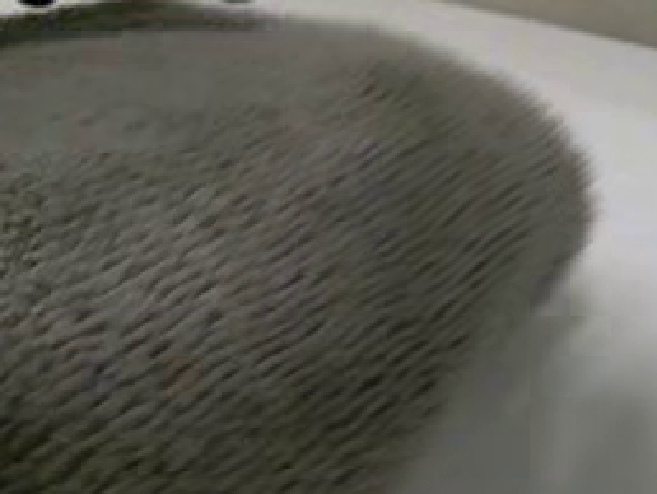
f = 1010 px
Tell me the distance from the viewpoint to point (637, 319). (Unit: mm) 337 mm
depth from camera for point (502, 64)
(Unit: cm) 57.7 cm
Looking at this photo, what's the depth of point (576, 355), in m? 0.318 m
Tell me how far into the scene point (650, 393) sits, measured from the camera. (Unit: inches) 12.0 in
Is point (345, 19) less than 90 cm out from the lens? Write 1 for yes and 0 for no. 1
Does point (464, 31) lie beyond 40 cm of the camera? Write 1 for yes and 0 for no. 1
